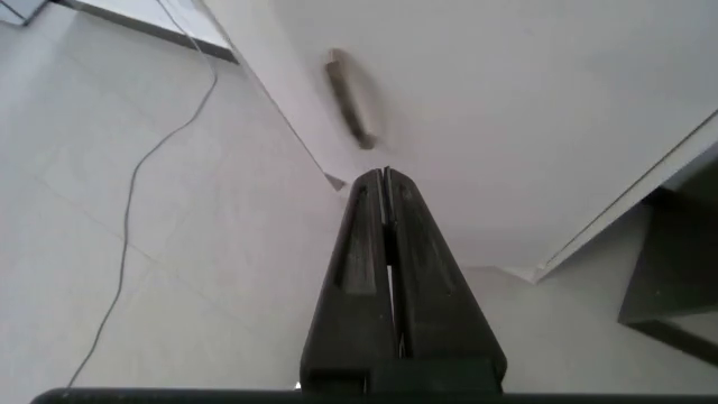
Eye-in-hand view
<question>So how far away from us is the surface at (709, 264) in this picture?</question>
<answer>Approx. 21.0 inches.</answer>
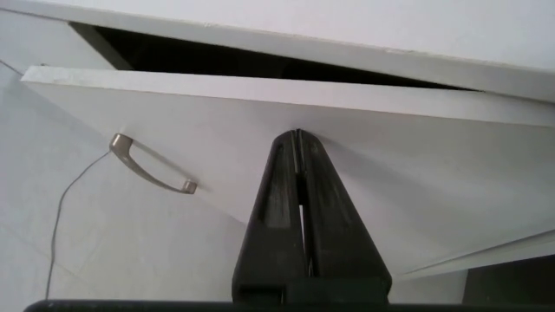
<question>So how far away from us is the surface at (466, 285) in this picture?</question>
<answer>Approx. 28.2 inches.</answer>
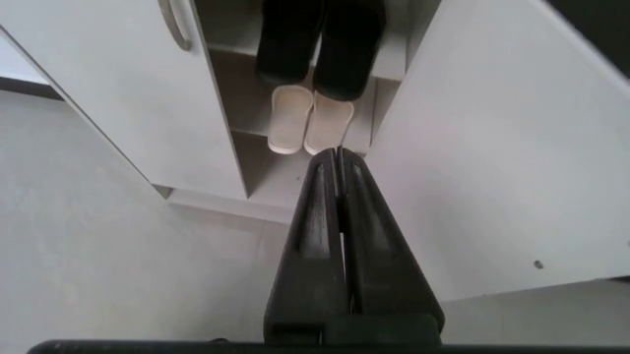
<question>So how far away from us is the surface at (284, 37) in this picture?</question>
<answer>Approx. 17.7 inches.</answer>
